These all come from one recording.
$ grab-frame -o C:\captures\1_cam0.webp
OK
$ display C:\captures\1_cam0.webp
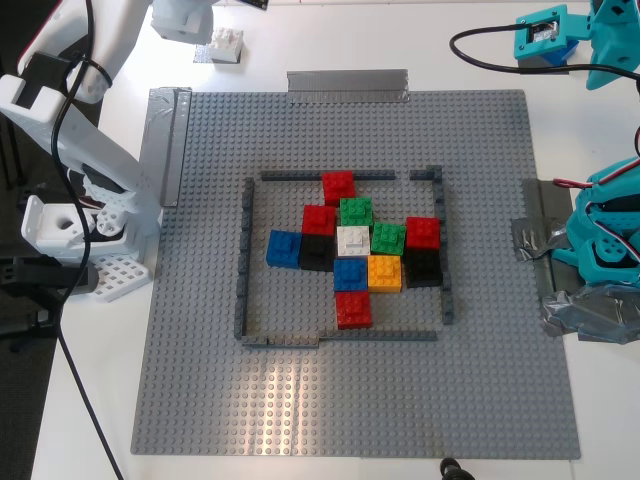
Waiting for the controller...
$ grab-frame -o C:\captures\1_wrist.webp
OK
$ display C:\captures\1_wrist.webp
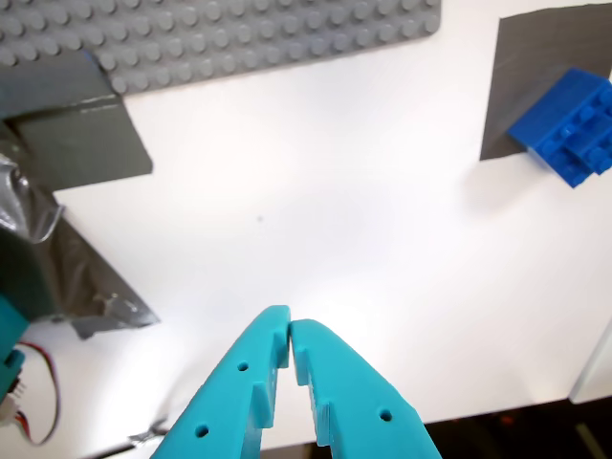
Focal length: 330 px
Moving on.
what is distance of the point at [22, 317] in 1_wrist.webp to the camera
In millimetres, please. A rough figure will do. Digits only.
158
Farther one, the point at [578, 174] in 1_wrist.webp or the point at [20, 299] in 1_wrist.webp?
point at [20, 299] in 1_wrist.webp
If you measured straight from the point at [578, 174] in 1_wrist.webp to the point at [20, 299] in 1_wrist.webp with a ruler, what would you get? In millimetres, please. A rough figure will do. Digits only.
241
